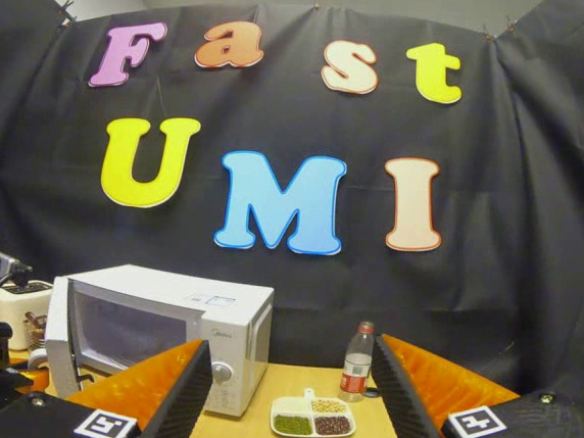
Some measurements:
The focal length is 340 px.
Q: Estimate the distance that separates point (222, 257) and point (191, 260). (in millimetres) Roughly is fine. Digits only.
A: 90
Q: Between point (447, 387) and point (190, 70), how far is it? (in millimetres) Roughly is fine. Digits only.
A: 1088
Q: Of point (190, 70) and point (447, 387), which sits deeper in the scene?
A: point (190, 70)
Q: Between point (149, 237) and point (143, 209), what's the distance? (in millimetres) Roughly is fine. Digits only.
A: 93
Q: Estimate the camera's range to point (143, 209). (in millimetres) Roughly is fine. Digits only.
A: 883
Q: Could you estimate how far point (222, 257) is from the camera? (in millimetres) Roughly is fine. Digits only.
A: 878
Q: Report the depth value at point (149, 237). (in millimetres) Roughly is fine. Digits only.
A: 879
